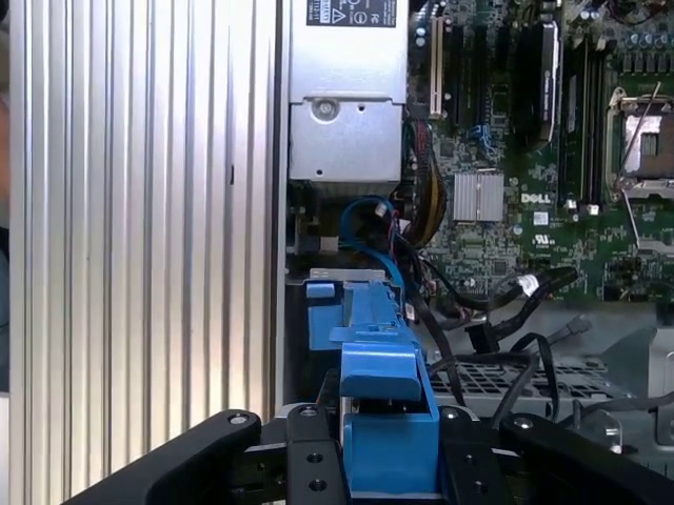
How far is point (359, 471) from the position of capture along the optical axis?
103 mm

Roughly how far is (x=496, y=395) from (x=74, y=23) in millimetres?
504

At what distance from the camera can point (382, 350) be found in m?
0.115

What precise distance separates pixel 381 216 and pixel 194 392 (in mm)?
258

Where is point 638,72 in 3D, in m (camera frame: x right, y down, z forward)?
(0.265, -0.163, 0.362)

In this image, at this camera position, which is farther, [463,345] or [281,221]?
[463,345]

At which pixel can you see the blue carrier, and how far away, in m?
[383, 422], 0.105 m

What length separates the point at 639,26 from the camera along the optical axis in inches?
14.28

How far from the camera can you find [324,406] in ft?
0.386

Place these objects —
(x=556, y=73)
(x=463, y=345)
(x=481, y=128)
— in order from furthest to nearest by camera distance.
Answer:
(x=463, y=345)
(x=481, y=128)
(x=556, y=73)

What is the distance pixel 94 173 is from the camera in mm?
401

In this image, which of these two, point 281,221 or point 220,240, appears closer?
point 281,221

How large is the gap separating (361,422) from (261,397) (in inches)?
12.79

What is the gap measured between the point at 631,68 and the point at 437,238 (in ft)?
0.742

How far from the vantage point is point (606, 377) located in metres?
0.343

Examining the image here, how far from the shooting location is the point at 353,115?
0.232m

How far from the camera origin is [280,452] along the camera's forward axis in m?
0.102

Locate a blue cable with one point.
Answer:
[390, 265]

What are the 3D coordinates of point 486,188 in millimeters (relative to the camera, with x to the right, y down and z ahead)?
(130, -61, 366)
